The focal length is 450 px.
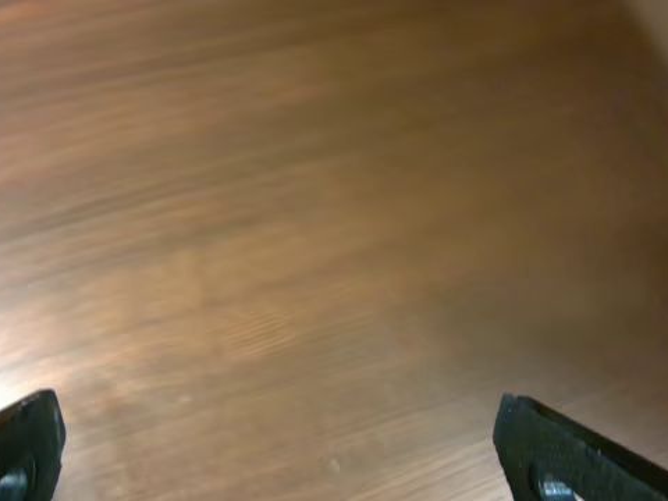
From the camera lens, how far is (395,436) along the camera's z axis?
0.338 m

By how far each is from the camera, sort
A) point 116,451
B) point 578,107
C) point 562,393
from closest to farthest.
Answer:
point 116,451
point 562,393
point 578,107

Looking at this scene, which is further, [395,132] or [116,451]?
[395,132]

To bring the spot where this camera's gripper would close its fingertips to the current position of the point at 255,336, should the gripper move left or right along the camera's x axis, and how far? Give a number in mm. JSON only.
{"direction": "left", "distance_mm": 52}

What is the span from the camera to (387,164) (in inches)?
15.74

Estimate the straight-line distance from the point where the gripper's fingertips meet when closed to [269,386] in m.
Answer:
0.253

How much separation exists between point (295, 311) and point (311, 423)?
0.275 ft

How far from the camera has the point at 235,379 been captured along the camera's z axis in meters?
0.333

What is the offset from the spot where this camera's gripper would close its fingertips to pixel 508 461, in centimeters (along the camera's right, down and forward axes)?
(4.5, 0.9, 0.2)

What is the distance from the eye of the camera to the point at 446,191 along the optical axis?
15.76 inches

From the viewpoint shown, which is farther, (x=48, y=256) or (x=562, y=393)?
(x=562, y=393)

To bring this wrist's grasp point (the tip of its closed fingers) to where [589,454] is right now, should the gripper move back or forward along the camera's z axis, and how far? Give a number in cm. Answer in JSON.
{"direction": "back", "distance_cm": 2.2}

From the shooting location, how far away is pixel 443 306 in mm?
371

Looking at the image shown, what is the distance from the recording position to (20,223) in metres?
0.341

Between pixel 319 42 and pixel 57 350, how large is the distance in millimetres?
350

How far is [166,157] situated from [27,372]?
0.199m

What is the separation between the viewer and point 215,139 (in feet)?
1.261

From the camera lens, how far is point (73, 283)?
334mm

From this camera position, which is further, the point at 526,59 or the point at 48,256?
the point at 526,59

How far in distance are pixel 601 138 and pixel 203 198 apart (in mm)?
366

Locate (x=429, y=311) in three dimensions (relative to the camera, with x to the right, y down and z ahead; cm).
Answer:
(7.5, 4.8, 36.9)

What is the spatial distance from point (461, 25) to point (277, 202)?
0.262m

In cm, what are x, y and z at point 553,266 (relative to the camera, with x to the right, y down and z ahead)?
(18.2, 1.3, 39.4)

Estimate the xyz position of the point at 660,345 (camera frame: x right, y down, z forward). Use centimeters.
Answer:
(26.2, 7.7, 38.8)

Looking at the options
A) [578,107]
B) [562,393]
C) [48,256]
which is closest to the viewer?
[48,256]

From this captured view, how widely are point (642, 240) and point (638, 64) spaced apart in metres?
0.185

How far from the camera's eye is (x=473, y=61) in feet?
1.455
